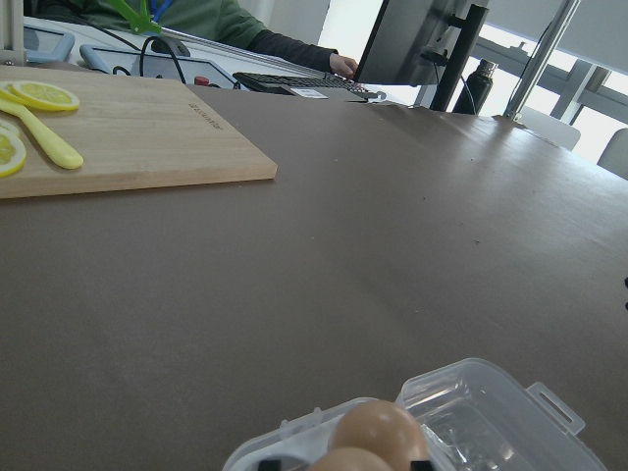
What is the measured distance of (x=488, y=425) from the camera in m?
0.283

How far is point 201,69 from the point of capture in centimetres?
102.3

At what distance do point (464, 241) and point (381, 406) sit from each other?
0.344 m

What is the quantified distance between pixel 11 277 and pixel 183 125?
26.8cm

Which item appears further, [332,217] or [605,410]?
[332,217]

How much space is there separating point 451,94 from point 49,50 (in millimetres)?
843

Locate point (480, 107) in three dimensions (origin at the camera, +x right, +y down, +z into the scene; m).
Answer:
(0.444, -0.350, 1.222)

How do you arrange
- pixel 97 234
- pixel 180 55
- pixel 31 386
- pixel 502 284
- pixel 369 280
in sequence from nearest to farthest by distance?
pixel 31 386 → pixel 97 234 → pixel 369 280 → pixel 502 284 → pixel 180 55

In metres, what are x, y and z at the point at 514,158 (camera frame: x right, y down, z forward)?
(0.394, -0.157, 0.898)

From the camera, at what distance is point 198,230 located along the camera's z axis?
1.213 feet

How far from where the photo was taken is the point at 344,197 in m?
0.508

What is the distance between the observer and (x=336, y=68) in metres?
1.451

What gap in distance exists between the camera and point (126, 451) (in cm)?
20.6

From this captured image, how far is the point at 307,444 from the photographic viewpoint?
0.658 feet

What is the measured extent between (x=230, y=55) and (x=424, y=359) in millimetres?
1142

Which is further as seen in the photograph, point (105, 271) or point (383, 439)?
point (105, 271)

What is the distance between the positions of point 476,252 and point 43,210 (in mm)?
406

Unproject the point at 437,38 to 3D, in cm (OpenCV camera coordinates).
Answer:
(27.8, -45.2, 103.3)

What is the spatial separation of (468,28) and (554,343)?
0.841 metres

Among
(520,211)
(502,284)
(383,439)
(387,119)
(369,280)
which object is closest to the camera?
(383,439)

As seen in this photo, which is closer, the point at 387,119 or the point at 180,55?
the point at 387,119

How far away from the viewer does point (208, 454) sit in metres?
0.217

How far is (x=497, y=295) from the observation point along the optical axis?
1.401ft
